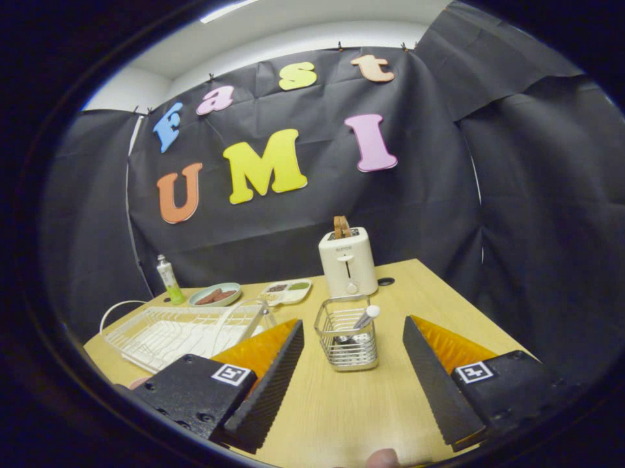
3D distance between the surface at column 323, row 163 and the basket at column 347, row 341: 751mm
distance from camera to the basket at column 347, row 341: 252mm
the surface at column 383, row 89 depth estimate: 742mm
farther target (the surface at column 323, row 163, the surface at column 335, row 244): the surface at column 323, row 163
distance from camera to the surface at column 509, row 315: 504mm
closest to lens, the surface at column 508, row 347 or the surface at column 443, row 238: the surface at column 508, row 347
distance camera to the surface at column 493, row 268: 642mm
